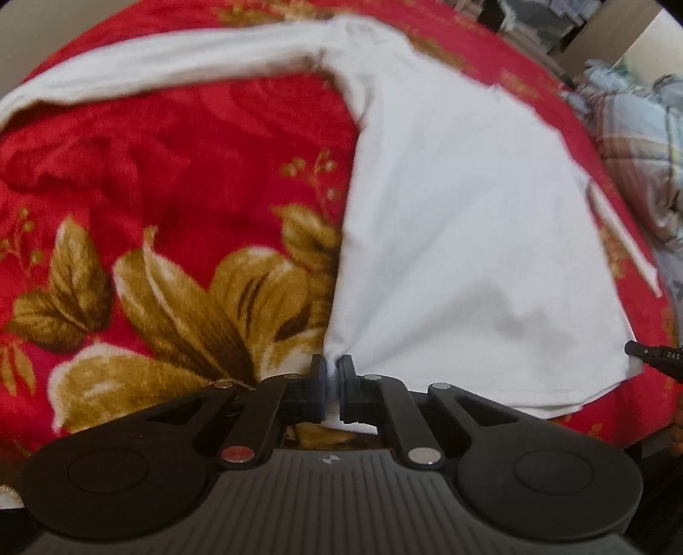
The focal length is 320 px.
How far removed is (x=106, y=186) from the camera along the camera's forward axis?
16.6 cm

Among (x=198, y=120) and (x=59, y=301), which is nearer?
(x=59, y=301)

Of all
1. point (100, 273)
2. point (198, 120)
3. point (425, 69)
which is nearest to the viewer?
point (100, 273)

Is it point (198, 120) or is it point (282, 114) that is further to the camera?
point (282, 114)

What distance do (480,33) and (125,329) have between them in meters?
1.58

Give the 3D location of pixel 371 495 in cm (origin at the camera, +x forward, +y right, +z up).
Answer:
(5.0, 0.7, -3.9)

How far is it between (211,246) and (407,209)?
140 mm

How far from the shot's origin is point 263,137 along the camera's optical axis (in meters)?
0.23

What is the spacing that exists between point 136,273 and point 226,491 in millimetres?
151

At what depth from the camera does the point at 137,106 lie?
0.20 m

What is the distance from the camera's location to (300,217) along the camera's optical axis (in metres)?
0.21

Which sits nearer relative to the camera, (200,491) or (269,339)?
(200,491)

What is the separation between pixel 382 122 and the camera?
0.862 ft

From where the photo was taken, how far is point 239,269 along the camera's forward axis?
0.597ft

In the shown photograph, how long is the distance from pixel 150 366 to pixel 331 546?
14.2 centimetres

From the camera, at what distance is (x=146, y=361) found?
0.14m

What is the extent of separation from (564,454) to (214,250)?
189mm

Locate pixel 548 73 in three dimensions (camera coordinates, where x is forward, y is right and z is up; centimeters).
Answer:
(124.1, 128.0, 126.3)

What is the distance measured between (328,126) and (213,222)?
141 mm

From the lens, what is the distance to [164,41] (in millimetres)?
237

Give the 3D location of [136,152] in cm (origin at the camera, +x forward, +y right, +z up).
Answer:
(18.1, -14.1, 9.6)

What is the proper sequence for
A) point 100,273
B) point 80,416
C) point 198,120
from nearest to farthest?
point 80,416, point 100,273, point 198,120

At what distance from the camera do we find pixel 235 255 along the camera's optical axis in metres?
0.18
